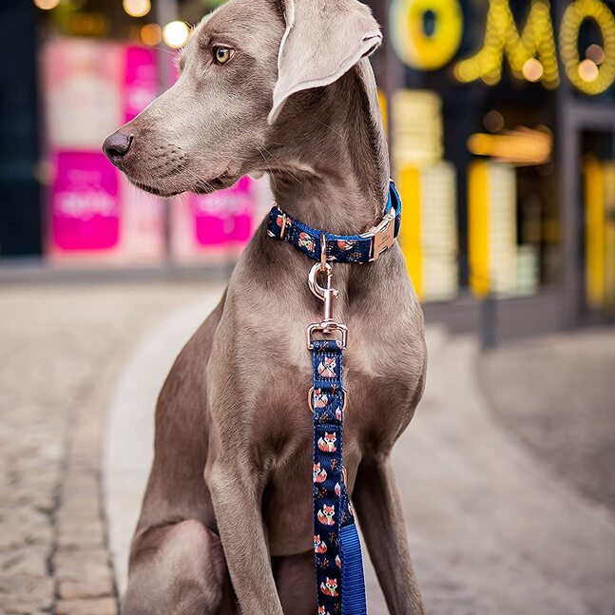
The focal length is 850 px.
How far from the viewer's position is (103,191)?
9.71 m

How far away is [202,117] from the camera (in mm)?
1809

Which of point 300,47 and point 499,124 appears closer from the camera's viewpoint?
point 300,47

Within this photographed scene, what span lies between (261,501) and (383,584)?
0.39 m

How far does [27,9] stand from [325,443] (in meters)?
9.10

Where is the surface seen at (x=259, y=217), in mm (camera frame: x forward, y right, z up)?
(9953, -557, 1058)

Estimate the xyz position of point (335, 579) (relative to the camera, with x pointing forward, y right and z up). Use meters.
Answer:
(1.88, 0.06, -0.60)

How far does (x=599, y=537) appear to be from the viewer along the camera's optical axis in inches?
144

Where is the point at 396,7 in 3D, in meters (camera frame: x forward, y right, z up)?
(9.32, 0.98, 3.29)

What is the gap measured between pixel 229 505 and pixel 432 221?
8092 millimetres

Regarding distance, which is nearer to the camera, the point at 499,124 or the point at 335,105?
the point at 335,105

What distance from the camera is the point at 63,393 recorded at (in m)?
5.13

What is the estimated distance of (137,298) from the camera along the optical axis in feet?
28.3

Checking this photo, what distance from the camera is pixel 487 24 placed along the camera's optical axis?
9.73 m

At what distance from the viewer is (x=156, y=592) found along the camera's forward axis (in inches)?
72.3

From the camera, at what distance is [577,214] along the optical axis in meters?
10.7

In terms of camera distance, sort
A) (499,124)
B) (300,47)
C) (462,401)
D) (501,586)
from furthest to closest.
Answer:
(499,124), (462,401), (501,586), (300,47)

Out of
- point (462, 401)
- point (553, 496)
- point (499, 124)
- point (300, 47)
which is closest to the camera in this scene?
point (300, 47)

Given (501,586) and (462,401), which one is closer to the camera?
(501,586)

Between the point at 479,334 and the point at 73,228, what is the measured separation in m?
4.73

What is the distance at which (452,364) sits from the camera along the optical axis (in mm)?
7190

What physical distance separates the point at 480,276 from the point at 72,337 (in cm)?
458

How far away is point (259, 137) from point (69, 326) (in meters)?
5.80
